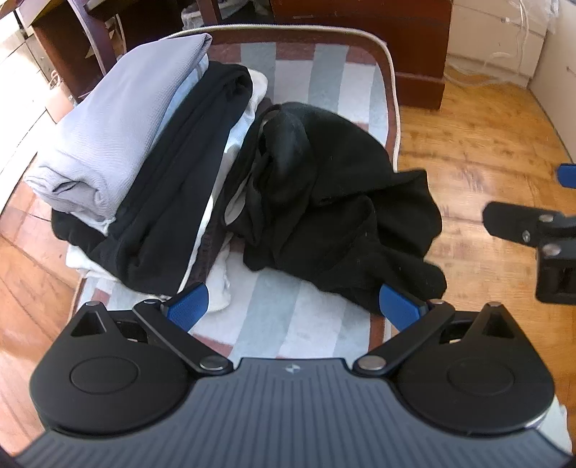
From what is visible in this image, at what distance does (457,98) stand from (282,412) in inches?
29.30

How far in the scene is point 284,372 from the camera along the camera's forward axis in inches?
2.40

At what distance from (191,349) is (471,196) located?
1.589ft

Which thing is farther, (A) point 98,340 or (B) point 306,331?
(B) point 306,331

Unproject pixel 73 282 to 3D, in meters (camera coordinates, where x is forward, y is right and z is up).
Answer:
(0.422, -0.467, -0.095)

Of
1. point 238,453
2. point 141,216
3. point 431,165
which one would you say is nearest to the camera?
point 238,453

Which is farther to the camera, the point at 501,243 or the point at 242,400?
the point at 501,243

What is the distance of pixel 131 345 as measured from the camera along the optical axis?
0.064m

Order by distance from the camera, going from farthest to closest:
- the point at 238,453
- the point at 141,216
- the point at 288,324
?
the point at 288,324 → the point at 141,216 → the point at 238,453

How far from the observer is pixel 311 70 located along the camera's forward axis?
0.368 metres

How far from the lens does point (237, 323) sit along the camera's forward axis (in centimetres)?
32.4

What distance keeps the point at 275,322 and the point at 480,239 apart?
33.9cm

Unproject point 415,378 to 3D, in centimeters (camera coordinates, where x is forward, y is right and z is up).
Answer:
(5.4, 2.9, -3.4)

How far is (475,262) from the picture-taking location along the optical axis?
0.345 meters

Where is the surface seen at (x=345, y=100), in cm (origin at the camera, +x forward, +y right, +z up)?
(39.8, 8.4, 22.5)

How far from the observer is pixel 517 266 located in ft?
1.078

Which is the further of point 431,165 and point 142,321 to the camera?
point 431,165

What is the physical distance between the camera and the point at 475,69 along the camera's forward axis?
0.553 metres

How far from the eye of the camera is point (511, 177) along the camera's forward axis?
407mm

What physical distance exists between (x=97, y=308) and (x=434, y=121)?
623 millimetres

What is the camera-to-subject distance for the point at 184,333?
7.7 cm

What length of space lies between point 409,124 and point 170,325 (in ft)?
1.844

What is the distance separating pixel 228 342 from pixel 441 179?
1.401ft
